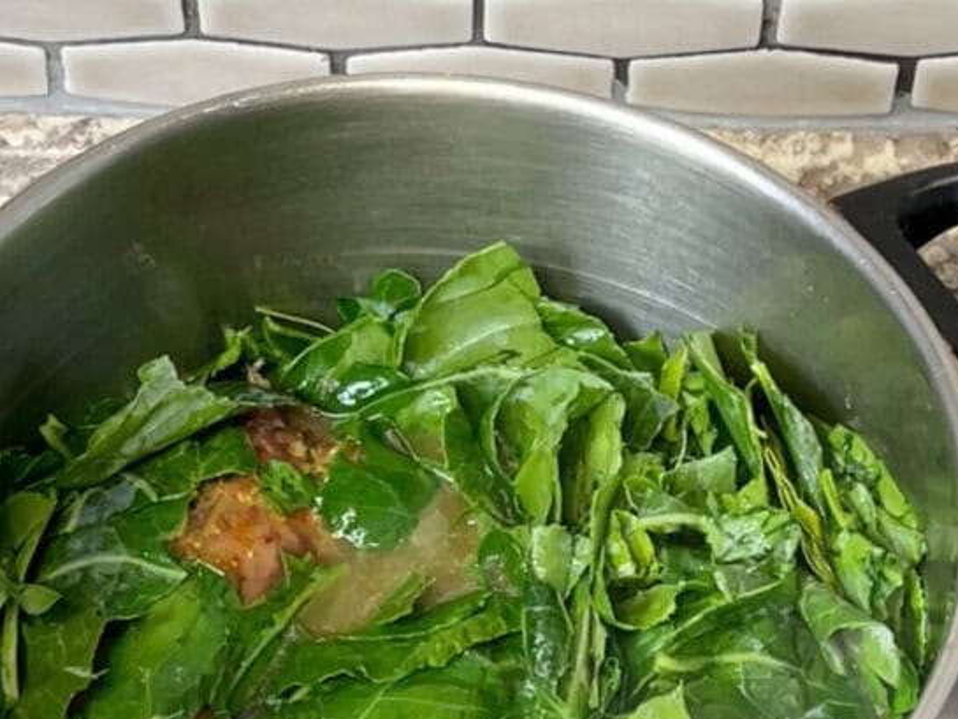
The span of the brown meat piece at (248, 535) from edge to edge is 30 mm.
The brown meat piece at (248, 535) sits 760 mm from the camera.
